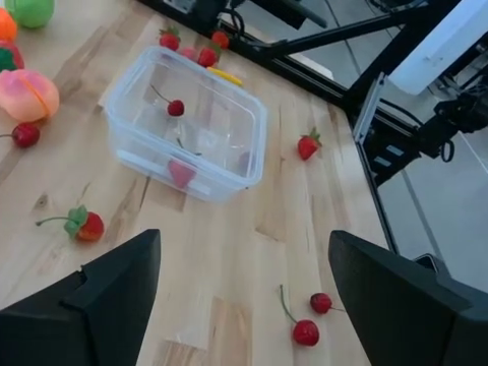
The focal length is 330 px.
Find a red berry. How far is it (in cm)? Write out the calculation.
Pixel: (305, 330)
Edges: (292, 333), (318, 333)
Size in pixels = 318 - 292 = 26 px
Actual size ~ 2.5 cm
Distance = focal length * actual size / size in pixels = 330 * 2.5 / 26 = 31.7 cm
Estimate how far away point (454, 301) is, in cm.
6.1
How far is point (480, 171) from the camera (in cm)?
334.3
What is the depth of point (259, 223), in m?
0.397
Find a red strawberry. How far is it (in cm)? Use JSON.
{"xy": [309, 143], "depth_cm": 51.8}
